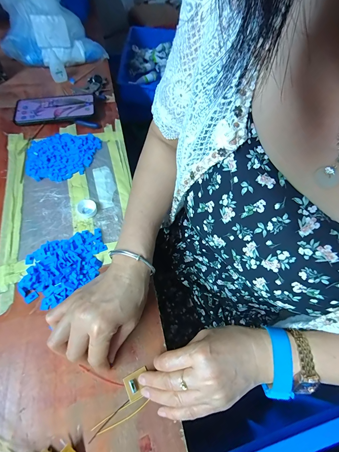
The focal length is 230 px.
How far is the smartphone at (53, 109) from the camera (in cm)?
49.7
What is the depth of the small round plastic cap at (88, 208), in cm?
38.1
